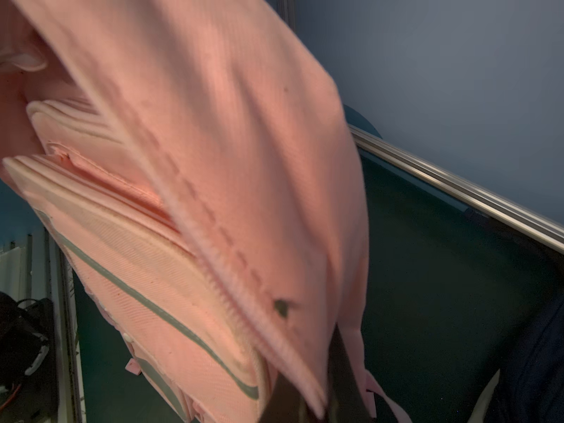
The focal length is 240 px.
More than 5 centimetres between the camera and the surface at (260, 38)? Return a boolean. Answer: true
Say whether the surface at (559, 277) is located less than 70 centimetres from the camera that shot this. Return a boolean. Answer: true
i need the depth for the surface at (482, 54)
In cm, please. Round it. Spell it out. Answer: thirty-four centimetres
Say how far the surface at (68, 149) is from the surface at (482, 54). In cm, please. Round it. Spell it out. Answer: fifty-one centimetres
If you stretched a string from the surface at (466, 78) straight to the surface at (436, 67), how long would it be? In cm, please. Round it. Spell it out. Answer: five centimetres
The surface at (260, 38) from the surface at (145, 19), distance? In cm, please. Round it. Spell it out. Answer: three centimetres
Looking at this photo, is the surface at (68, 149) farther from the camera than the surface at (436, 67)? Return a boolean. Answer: false
